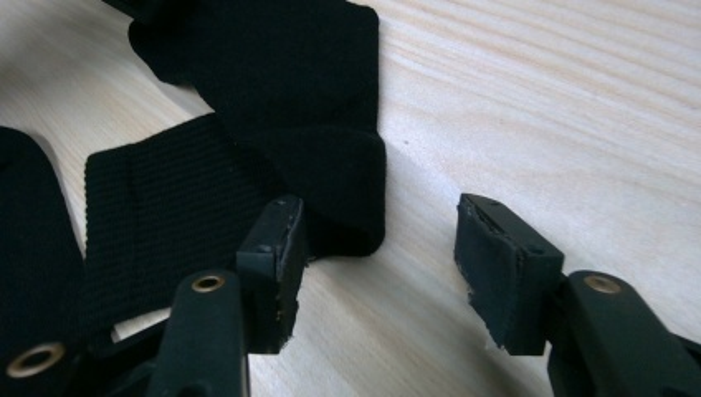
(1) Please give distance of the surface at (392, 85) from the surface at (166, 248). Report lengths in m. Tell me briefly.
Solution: Best guess: 0.106 metres.
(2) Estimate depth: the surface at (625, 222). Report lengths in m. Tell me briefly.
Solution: Close to 0.105 metres.
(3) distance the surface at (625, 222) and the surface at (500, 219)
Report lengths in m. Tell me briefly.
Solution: approx 0.054 metres
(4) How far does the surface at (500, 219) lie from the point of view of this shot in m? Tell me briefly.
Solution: The surface at (500, 219) sits about 0.080 metres away.
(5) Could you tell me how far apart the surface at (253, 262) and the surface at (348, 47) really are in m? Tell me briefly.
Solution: It's about 0.114 metres.
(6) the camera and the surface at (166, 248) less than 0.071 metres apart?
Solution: No
